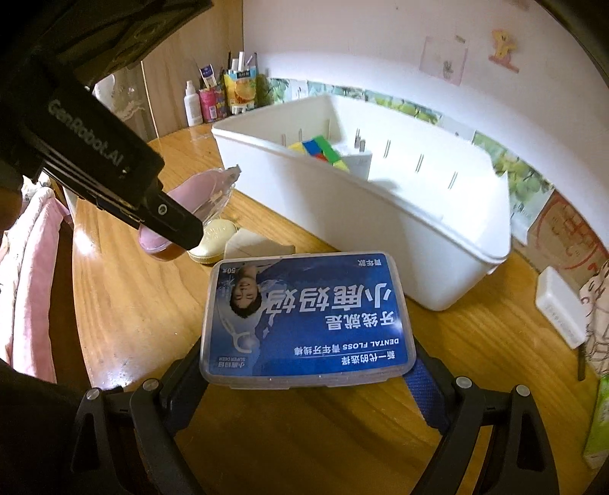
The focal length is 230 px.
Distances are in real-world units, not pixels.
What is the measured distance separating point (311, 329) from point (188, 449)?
13.4 centimetres

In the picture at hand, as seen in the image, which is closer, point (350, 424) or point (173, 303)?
point (350, 424)

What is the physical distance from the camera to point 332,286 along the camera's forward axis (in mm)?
97

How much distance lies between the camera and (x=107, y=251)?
0.217 meters

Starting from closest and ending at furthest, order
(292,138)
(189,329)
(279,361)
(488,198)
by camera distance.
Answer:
(279,361), (189,329), (488,198), (292,138)

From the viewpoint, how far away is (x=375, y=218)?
0.478ft

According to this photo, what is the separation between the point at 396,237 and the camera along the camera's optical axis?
143 millimetres

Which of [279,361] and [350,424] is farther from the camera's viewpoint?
[350,424]

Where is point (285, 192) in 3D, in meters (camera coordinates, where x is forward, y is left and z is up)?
(0.197, 0.020, 0.067)

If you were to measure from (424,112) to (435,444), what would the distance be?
42.4cm

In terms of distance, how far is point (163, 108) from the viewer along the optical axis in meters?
0.409

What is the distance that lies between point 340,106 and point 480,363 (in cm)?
40.5

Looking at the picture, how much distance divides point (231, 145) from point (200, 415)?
0.768 feet

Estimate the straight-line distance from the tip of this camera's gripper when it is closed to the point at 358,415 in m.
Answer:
0.069

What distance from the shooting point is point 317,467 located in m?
0.111

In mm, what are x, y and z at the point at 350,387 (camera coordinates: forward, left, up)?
(145, -29, -81)

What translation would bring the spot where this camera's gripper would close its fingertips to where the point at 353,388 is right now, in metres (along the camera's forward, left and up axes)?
(0.016, -0.030, -0.045)

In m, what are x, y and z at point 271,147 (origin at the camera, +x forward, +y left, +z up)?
(0.166, 0.029, 0.096)

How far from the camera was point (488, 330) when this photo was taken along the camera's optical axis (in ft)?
0.547

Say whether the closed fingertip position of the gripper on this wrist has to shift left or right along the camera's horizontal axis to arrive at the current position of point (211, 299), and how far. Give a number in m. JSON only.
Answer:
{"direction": "left", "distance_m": 0.043}

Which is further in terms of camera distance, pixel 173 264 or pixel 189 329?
pixel 173 264

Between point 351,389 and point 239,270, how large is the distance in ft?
0.361

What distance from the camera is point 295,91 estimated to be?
43.6 cm

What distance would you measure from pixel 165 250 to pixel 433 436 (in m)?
0.216

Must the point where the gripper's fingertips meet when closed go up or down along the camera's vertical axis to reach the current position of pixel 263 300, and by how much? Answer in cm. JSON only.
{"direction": "up", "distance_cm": 2.4}

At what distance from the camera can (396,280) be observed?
0.322ft

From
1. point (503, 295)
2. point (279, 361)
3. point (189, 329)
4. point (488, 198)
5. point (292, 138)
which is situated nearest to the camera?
point (279, 361)
